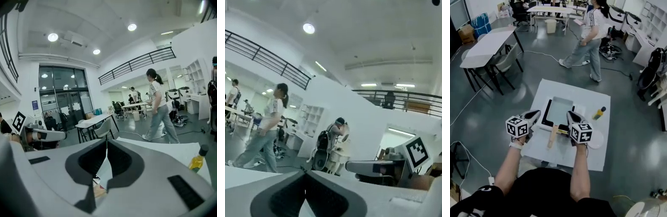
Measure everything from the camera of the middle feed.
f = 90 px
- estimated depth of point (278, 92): 1.27 metres
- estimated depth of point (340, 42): 4.26 metres
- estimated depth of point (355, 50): 4.53 metres
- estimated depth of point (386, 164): 0.17 metres
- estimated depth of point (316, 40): 4.24 metres
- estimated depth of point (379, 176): 0.17 metres
